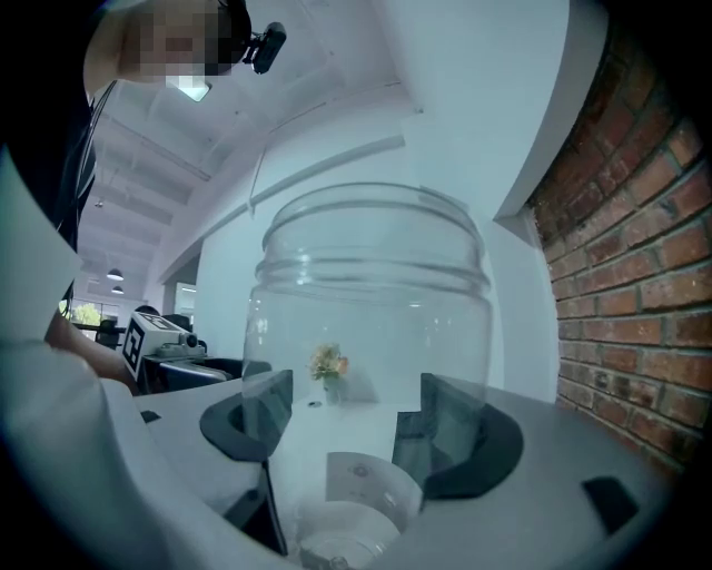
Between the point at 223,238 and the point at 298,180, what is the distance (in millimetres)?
979

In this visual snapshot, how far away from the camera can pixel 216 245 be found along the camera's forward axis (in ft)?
4.597

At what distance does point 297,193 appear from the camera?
1.049 meters

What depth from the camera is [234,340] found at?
3.416ft

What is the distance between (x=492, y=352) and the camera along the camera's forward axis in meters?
0.433

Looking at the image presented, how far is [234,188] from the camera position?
4.569 ft

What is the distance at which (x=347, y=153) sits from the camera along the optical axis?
0.895 meters

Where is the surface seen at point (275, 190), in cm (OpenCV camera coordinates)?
(-63.4, -75.0, 114.3)

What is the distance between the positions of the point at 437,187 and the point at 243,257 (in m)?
1.339

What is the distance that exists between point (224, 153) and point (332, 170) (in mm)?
2308

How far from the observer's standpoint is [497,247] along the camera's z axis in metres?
0.443

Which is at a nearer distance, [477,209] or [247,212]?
[477,209]

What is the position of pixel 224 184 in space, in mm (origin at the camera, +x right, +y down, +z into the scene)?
(-1633, -1264, 1570)

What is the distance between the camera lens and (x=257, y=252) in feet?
3.560

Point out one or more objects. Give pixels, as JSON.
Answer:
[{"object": "cup", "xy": [373, 324]}]

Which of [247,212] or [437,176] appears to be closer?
[437,176]

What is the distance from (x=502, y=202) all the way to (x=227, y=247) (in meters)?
1.841
